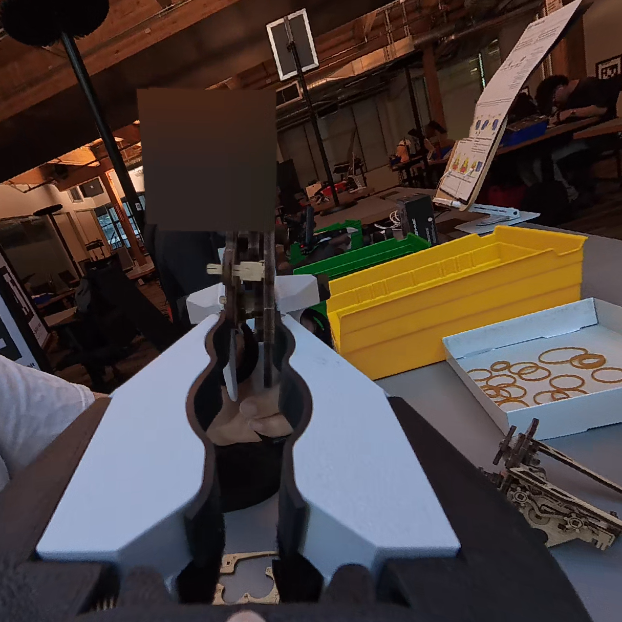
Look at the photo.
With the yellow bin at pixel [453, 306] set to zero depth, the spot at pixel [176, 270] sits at 0.615 meters.
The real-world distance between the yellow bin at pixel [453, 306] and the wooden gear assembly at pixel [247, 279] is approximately 0.441 meters.
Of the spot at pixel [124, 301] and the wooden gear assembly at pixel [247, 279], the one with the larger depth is the spot at pixel [124, 301].
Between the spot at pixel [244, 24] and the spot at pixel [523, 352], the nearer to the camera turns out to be the spot at pixel [523, 352].
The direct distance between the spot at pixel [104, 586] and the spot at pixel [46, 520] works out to 0.016 meters.
